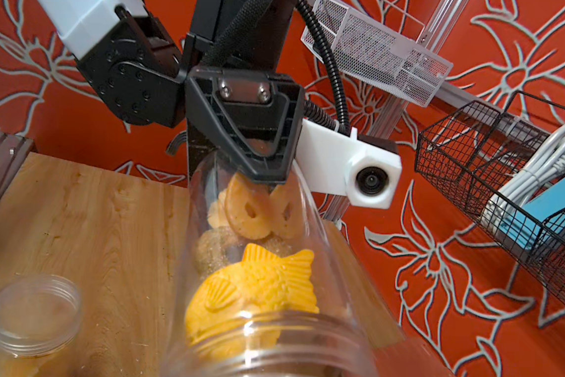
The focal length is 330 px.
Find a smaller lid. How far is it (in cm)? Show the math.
Location: (34, 311)
Edge pixels: (34, 276), (34, 354)
Size in pixels = 354 - 276 = 78 px
Actual size ~ 6.0 cm
Depth = focal length * actual size / size in pixels = 330 * 6.0 / 78 = 25.4 cm
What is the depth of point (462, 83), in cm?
66.1
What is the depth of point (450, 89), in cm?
67.2
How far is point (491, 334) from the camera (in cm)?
55.4
